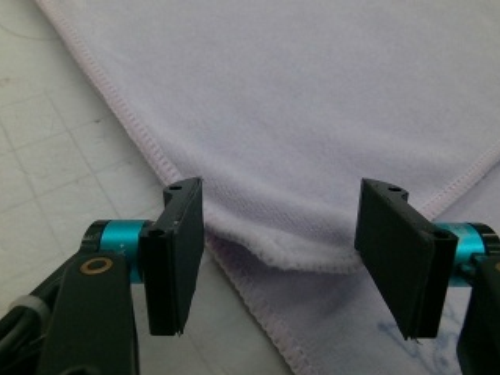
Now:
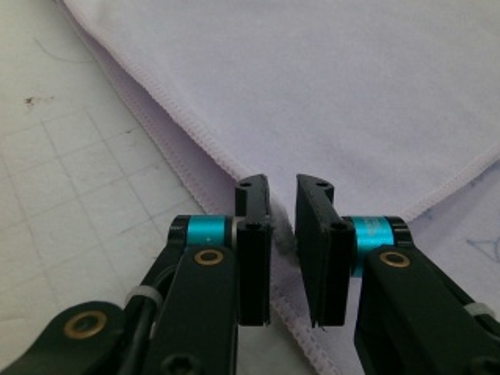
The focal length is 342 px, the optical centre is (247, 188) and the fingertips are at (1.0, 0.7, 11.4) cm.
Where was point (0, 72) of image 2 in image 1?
out of view
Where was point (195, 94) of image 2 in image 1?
[174, 79]
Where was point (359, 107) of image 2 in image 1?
[355, 96]
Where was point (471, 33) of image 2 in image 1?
[469, 19]
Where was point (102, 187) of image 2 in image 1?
[65, 186]
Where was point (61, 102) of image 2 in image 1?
[18, 85]
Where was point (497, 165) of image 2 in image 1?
out of view
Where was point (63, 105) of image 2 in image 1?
[20, 89]
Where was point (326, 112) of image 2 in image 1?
[320, 100]
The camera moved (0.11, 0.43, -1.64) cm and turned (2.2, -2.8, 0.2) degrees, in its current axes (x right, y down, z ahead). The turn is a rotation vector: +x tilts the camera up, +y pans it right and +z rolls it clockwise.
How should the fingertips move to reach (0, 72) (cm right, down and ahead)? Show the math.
In image 1: out of view, so can't triangulate
Estimated depth ≈ 17.2 cm
Right of the camera ≈ -12.6 cm
Down from the camera ≈ -5.9 cm
Offset = (right, down, depth) − fingertips = (-12.6, -5.9, 17.2) − (1.0, 0.7, 11.4) = (-13.6, -6.6, 5.8) cm
Between the fingers? no
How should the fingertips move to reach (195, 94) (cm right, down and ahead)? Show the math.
In image 1: (174, 79)
Lens distortion: small
Corrected for the turn = (174, 79) rotated by (-2.2, 2.8, -0.2) degrees = (192, 94)
Disparity in x = 192 − 195 = -3 px, too small to triangulate
Estimated depth ≈ 17.5 cm
Right of the camera = (x − centre x) × depth ÷ focal length = (195 − 247) × 17.5 ÷ 342 = -2.7 cm
Down from the camera = (y − centre y) × depth ÷ focal length = (94 − 188) × 17.5 ÷ 342 = -4.8 cm
Offset = (right, down, depth) − fingertips = (-2.7, -4.8, 17.5) − (1.0, 0.7, 11.4) = (-3.7, -5.5, 6.1) cm
Between the fingers? no
